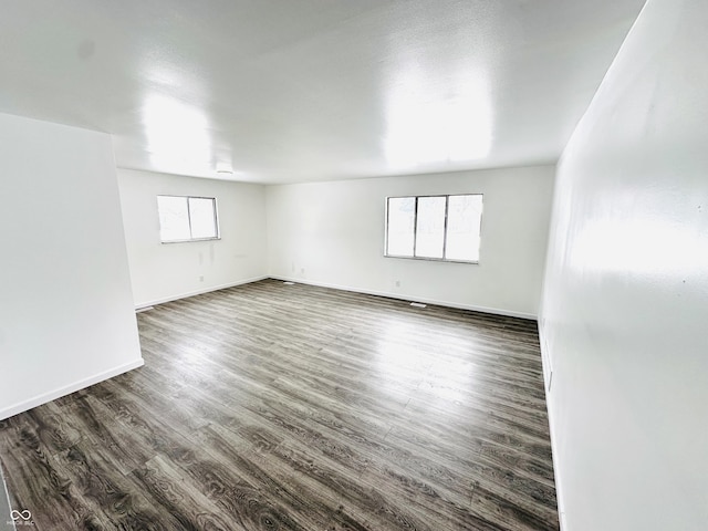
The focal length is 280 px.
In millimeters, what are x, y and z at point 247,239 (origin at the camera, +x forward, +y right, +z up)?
(6828, -2564, 624)

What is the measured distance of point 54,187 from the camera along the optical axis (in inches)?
97.0

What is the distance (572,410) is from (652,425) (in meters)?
1.05

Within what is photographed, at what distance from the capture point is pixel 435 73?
1.48 metres

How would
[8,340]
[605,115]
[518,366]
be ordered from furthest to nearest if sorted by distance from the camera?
[518,366] → [8,340] → [605,115]

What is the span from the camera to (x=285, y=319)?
4586 mm

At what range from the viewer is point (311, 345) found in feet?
11.9

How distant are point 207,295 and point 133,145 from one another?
3422mm

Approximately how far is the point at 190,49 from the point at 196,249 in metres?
5.19

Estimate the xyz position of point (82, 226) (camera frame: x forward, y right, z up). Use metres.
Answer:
(2.64, -2.52, 0.36)

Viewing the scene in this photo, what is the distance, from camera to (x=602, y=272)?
1199 mm

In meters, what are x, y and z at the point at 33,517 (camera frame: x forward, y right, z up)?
(1.54, -1.74, -1.37)

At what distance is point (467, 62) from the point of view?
4.54ft

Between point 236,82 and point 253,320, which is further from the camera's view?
point 253,320

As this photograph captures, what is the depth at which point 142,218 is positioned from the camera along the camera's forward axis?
4.93m

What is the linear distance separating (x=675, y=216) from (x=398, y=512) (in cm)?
181

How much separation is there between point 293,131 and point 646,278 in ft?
8.33

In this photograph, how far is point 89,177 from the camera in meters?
2.65

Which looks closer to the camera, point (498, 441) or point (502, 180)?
point (498, 441)

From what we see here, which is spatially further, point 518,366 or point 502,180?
point 502,180

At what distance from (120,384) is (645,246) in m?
3.90

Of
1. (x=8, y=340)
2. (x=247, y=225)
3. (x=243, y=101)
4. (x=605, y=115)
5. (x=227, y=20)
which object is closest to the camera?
(x=227, y=20)

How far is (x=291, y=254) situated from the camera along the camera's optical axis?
702 centimetres
